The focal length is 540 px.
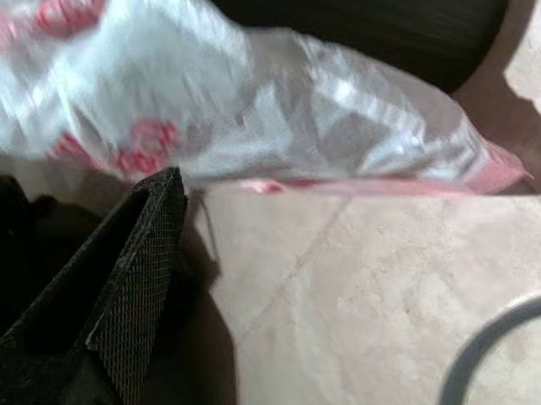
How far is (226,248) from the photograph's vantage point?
2.109 ft

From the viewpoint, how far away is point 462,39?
366 millimetres

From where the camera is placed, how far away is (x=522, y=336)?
358 mm

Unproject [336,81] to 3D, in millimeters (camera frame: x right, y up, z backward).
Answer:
(30, 54, -245)

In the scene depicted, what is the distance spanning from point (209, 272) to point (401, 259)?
11.14 inches

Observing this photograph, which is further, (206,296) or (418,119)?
(206,296)

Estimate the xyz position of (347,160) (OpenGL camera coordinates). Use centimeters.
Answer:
(3.8, 2.1, -26.8)

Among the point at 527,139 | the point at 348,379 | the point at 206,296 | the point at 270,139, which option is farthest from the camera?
the point at 206,296

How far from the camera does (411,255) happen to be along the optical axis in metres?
0.445

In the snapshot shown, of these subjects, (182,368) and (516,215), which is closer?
(516,215)

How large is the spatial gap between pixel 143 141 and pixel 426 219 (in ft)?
0.831

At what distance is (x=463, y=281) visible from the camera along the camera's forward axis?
1.337 ft

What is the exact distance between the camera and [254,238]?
0.605 meters

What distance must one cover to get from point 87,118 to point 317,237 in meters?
0.307

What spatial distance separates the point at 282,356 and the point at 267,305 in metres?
0.056

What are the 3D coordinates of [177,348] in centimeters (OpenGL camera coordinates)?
(-11.2, -18.0, -69.4)

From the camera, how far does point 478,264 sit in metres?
0.398

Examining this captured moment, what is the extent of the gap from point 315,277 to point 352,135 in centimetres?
29.5

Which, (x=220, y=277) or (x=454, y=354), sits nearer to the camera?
(x=454, y=354)

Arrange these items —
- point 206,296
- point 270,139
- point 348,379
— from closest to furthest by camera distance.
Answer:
point 270,139, point 348,379, point 206,296

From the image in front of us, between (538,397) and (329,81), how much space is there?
26.2cm

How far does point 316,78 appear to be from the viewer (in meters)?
0.243

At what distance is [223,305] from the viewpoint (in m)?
0.653
